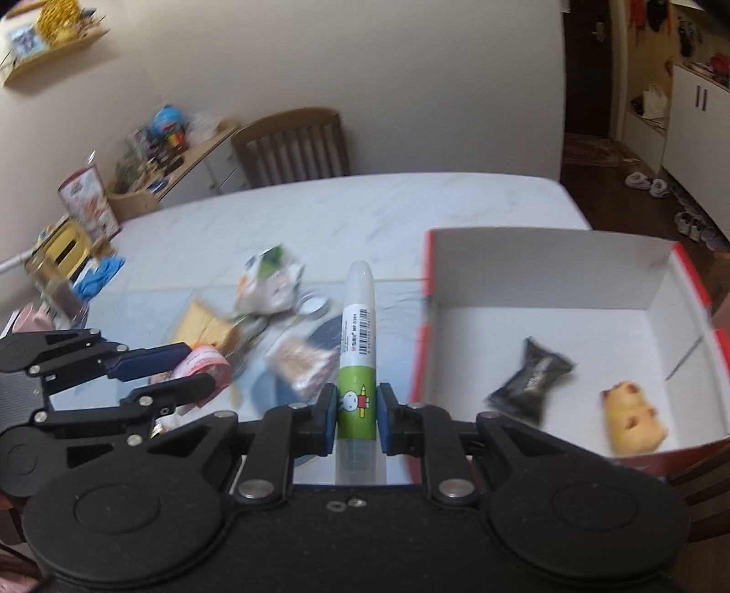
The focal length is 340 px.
[request] The table clutter at pixel [274, 315] is how far from the camera in meters? A rough figure will do.
[reply] 0.43 meters
[request] Quick one: depth of the red box at pixel [423, 360] in meters? A rough figure will do.
[reply] 0.22 meters
[request] Tell me the distance from the viewpoint to the green glue pen at pixel [357, 346]. (Unit: meters) A rough figure will do.
[reply] 0.15 meters
[request] Which is the more faraway one, the spot at pixel [502, 205] or the spot at pixel [295, 351]?
[reply] the spot at pixel [502, 205]
[request] depth of the spot at pixel [446, 132]
(Unit: meters) A rough figure will do.
[reply] 1.11 meters
[request] The spot at pixel [318, 370] — depth in meters? A rough figure will do.
[reply] 0.33 meters
[request] please estimate depth for the spot at pixel [341, 216]
(Unit: meters) A rough figure will do.
[reply] 0.55 meters
